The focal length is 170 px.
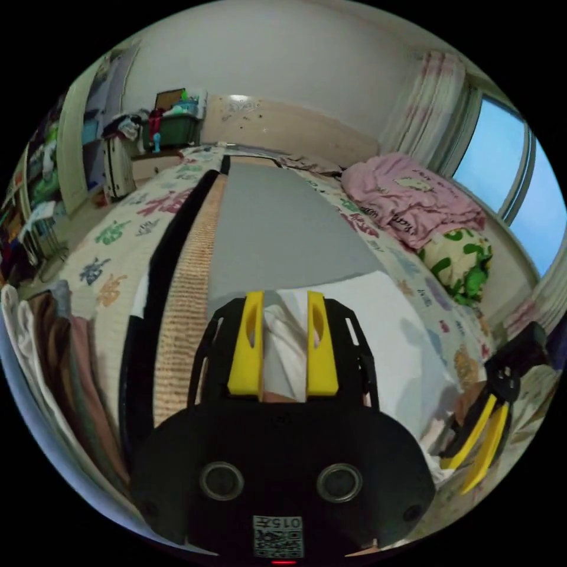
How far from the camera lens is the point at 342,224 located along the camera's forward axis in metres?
0.670

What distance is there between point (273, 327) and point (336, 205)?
866 millimetres

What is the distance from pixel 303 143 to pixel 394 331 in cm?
239.8

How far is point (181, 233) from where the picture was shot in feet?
1.246

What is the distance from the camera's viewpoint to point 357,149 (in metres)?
1.780

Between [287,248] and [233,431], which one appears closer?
[233,431]

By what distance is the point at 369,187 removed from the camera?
38.66 inches

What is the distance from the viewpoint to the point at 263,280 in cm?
35.2

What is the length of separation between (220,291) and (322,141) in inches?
97.84

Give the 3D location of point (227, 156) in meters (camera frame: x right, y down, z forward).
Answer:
(-0.543, -1.254, 1.213)

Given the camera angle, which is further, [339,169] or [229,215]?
[339,169]

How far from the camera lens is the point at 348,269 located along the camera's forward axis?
17.91 inches

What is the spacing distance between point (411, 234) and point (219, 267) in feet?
3.358

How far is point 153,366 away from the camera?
0.191 metres

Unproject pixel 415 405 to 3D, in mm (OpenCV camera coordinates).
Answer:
(271, 241, 228)

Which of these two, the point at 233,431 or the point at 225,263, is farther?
the point at 225,263

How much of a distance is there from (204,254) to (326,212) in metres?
0.588

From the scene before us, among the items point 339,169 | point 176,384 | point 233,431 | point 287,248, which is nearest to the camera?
point 233,431

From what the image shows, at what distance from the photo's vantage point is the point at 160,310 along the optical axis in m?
0.248

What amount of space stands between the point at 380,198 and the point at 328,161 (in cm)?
102.9

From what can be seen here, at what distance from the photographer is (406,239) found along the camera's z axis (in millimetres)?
805

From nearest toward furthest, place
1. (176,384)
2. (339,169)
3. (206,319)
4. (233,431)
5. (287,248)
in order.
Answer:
(233,431) < (176,384) < (206,319) < (287,248) < (339,169)

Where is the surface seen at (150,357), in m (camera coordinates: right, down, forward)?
(-0.212, 0.107, 0.197)
